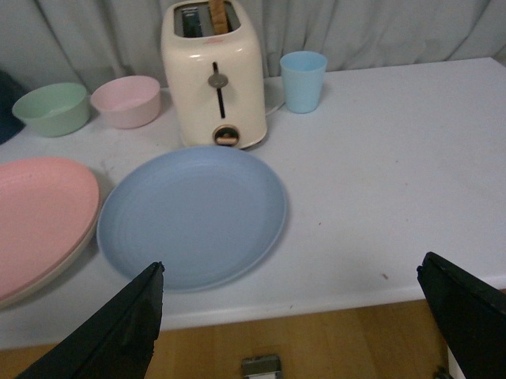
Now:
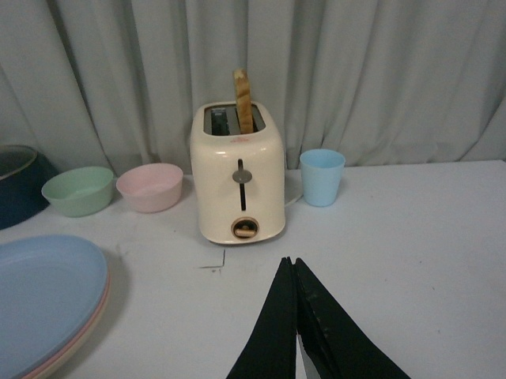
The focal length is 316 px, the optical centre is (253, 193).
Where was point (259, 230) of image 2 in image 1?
[241, 137]
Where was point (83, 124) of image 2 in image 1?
[42, 33]
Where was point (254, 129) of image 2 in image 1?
[229, 29]
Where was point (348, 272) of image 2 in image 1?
[327, 173]
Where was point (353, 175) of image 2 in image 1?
[336, 80]
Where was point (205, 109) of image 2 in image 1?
[175, 9]
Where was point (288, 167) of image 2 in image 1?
[269, 74]
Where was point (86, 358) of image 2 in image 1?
[87, 261]
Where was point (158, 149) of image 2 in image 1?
[130, 60]
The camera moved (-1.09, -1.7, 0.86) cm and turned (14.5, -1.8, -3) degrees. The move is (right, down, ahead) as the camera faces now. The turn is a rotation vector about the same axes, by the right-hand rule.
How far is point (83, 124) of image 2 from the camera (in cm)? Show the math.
In image 1: (42, 33)
Lens distortion: small
With the camera's turn undone = (42, 33) rotated by (-14.5, 1.8, 3) degrees = (80, 117)
Disparity in y = 117 - 124 = -7 px, too small to triangulate
Depth ≈ 57.7 cm
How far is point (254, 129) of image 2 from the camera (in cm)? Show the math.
In image 1: (229, 29)
Lens distortion: small
With the camera's turn undone = (229, 29) rotated by (-14.5, 1.8, 3) degrees = (247, 120)
Disparity in y = 120 - 129 = -9 px, too small to triangulate
Depth ≈ 47.1 cm
